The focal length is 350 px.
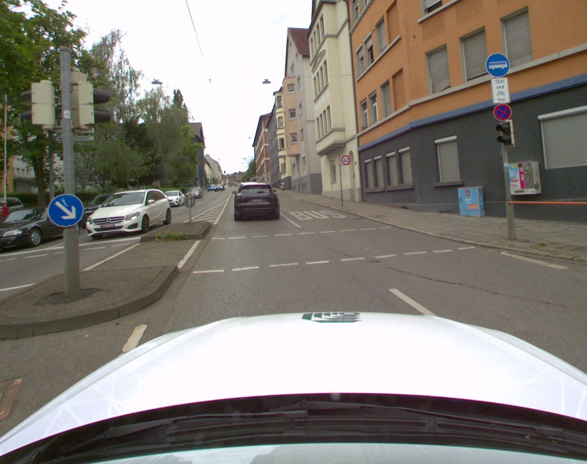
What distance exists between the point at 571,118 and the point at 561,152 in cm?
105

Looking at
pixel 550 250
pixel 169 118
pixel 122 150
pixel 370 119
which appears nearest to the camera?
pixel 550 250

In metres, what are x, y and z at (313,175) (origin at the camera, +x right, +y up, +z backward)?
(2.28, 5.82, -36.54)

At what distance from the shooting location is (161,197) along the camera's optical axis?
15.1 meters

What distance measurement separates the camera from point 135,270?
6.32 metres

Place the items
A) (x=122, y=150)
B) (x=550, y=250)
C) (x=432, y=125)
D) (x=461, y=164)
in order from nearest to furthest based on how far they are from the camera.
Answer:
(x=550, y=250)
(x=461, y=164)
(x=432, y=125)
(x=122, y=150)

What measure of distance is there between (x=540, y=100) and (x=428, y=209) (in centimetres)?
573

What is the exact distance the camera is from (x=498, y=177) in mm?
11543

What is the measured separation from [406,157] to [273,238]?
8.90m

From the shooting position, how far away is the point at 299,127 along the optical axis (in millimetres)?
39976

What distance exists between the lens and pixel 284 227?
12866 mm

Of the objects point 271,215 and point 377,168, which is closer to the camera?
point 271,215

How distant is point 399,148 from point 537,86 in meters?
6.86

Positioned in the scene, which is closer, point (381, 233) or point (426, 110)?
point (381, 233)

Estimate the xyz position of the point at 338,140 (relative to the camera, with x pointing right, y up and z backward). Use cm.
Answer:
(316, 625, -2380)

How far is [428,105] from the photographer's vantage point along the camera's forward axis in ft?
44.5

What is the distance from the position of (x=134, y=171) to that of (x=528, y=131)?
3262 cm

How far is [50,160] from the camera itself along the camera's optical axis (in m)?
24.7

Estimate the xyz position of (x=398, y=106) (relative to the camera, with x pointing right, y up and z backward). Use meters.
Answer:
(5.12, 5.96, -16.08)

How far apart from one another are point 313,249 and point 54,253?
7.23 m

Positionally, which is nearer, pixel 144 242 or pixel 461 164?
pixel 144 242

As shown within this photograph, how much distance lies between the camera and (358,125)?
21433 mm

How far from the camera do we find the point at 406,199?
1614cm
